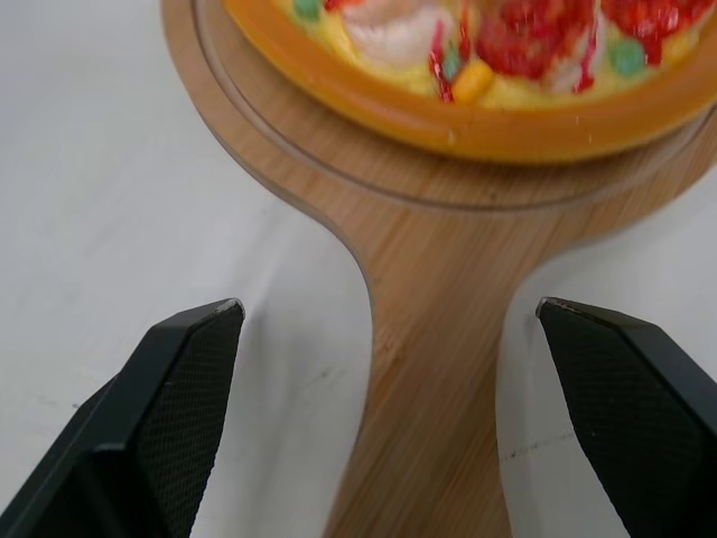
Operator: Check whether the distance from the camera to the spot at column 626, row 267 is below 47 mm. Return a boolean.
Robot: False
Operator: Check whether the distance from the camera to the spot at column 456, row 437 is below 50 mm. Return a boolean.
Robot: False
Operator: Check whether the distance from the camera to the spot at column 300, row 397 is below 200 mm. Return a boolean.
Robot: True
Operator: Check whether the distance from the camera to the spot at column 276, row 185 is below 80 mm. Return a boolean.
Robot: False
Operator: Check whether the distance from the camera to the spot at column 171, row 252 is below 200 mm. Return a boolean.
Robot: True
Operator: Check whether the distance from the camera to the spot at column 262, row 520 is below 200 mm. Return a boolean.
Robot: True
